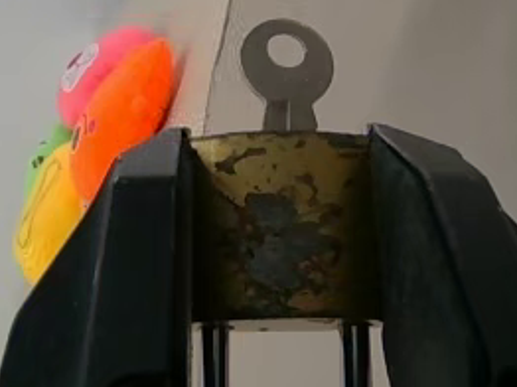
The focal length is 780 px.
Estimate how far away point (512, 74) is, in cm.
19.3
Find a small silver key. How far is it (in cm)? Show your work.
Position in the image: (289, 91)
Opposite edges: (245, 75), (332, 75)
Size in the image = 332 - 245 = 87 px
Actual size ≈ 1.2 cm
Distance from the camera = focal length × actual size / size in the image = 780 × 1.2 / 87 = 10.8 cm
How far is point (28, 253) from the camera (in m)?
0.537
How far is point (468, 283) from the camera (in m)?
0.065
